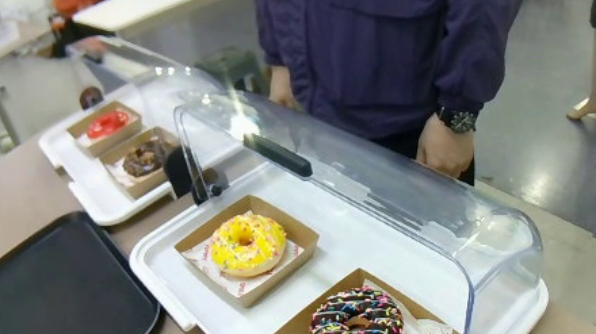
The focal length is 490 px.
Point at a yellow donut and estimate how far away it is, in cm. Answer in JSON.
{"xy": [248, 244], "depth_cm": 60.3}
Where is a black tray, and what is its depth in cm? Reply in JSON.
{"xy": [58, 311], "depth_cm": 57.6}
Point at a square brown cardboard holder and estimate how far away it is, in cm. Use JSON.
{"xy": [300, 231], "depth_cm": 60.4}
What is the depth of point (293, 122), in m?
0.539
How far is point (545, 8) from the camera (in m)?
3.731
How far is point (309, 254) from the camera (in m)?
0.587
